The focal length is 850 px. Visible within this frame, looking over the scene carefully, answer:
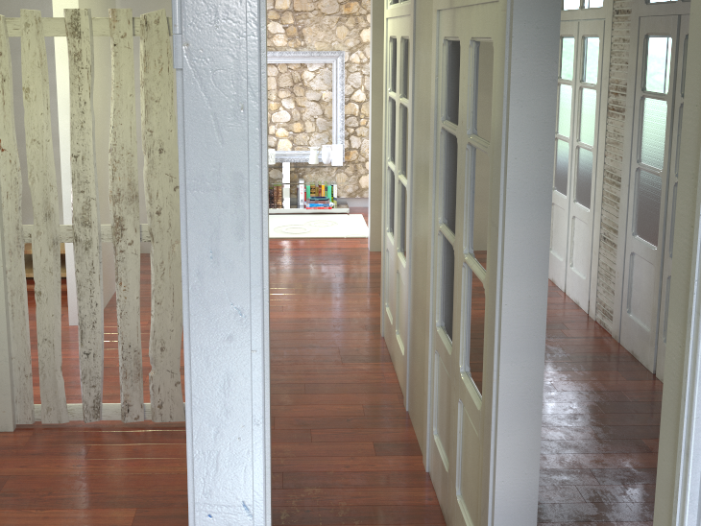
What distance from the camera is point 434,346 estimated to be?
381 cm

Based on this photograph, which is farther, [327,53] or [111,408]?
[327,53]

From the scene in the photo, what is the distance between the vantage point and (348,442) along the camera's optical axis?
4317mm

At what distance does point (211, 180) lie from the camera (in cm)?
125

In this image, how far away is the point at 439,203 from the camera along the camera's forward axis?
3.63 m

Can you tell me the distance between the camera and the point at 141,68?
396 cm

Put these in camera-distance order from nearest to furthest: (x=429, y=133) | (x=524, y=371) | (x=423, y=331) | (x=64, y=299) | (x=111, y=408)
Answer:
(x=524, y=371) → (x=429, y=133) → (x=423, y=331) → (x=111, y=408) → (x=64, y=299)

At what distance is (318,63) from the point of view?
9425 mm

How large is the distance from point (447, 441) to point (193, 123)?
2.66 meters

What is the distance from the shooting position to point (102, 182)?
240 inches

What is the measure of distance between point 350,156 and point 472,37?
684cm

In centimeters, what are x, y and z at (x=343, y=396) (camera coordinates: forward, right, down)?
(483, -4, 74)

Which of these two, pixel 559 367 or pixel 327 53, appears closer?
pixel 559 367

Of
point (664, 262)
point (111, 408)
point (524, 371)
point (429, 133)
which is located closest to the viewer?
point (524, 371)

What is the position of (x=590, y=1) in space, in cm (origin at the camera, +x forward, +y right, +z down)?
(601, 170, -186)

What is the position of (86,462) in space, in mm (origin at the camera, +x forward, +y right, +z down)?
(4054, -1247, 939)

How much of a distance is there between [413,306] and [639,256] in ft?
5.85

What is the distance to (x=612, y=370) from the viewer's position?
528 cm

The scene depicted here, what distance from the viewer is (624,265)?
560 centimetres

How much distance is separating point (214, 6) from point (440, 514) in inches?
117

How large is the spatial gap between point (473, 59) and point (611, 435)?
233cm

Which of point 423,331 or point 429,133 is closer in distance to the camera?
point 429,133

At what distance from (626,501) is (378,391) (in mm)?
1501
